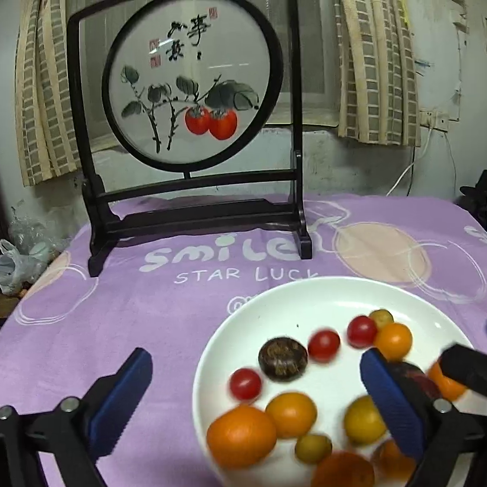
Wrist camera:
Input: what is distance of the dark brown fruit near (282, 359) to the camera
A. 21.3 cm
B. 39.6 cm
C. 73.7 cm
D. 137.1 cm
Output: A.
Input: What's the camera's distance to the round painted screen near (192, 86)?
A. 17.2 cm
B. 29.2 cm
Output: B.
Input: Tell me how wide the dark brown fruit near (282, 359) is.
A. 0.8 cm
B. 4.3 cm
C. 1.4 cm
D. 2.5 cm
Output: B.
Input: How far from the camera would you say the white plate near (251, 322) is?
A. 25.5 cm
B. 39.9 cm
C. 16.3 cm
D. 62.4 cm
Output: A.
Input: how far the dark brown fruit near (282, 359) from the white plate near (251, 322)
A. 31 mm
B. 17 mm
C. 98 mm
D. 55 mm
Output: D.
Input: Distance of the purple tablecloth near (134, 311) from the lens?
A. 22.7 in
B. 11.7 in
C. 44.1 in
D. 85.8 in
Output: B.
